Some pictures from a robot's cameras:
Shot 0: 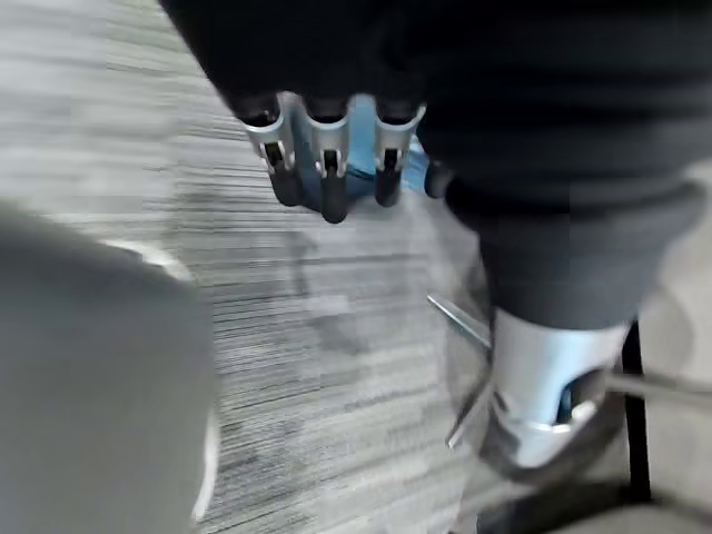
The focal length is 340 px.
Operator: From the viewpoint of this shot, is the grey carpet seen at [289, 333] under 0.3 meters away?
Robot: No
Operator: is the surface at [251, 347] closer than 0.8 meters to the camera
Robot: Yes
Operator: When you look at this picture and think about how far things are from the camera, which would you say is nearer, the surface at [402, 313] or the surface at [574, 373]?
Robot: The surface at [574, 373] sits closer.
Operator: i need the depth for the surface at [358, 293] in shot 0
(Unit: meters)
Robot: About 0.657 meters from the camera.
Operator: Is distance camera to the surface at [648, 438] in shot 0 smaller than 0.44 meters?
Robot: No
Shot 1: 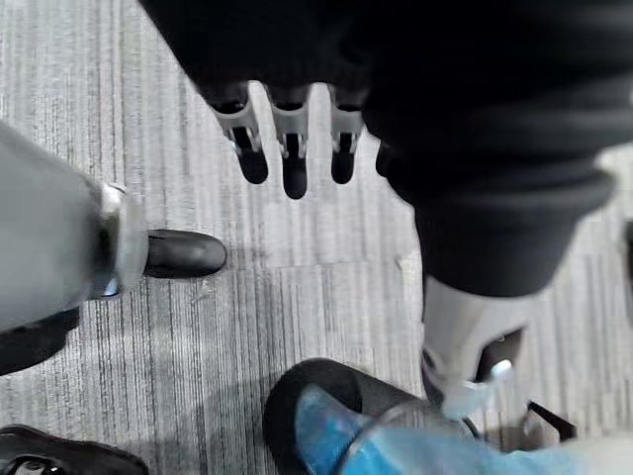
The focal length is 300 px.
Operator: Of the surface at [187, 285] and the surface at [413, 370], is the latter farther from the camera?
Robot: Yes
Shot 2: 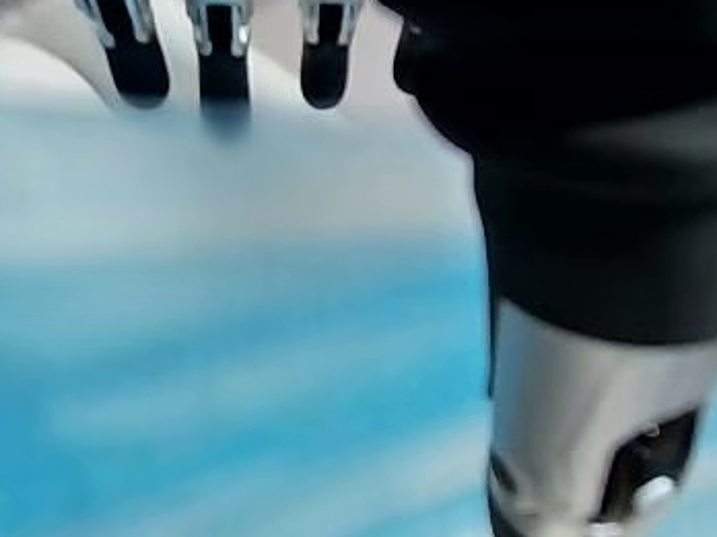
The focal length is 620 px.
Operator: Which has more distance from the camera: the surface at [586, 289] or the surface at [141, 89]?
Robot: The farther one is the surface at [141, 89].
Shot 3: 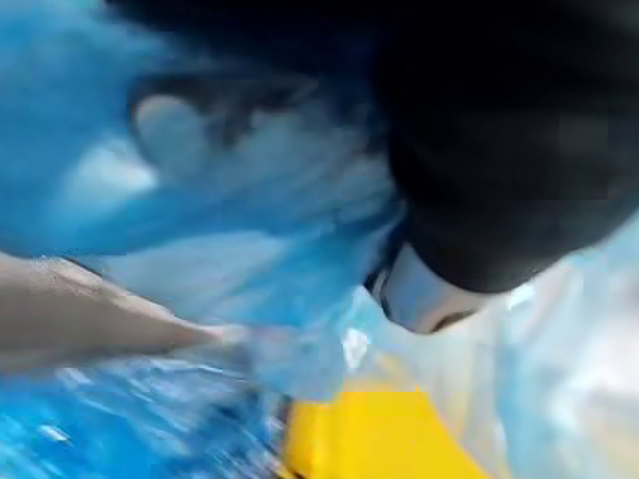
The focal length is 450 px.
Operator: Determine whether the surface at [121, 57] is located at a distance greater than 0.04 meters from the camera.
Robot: Yes
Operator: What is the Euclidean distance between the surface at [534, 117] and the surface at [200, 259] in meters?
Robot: They're about 0.086 meters apart.
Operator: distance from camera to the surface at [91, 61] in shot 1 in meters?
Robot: Depth: 0.420 meters.
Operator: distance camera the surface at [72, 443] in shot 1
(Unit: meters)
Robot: The depth is 0.383 meters.
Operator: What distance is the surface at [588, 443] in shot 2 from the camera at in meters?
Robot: Depth: 0.080 meters.
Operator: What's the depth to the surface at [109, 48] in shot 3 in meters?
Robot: It's about 0.078 meters away.
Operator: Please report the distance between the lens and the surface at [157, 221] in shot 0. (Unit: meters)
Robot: Maybe 0.513 meters.
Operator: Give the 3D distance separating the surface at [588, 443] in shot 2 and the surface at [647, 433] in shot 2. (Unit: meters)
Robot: Around 0.007 meters.
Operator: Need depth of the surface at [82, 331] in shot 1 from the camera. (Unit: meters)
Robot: I'd say 0.399 meters.
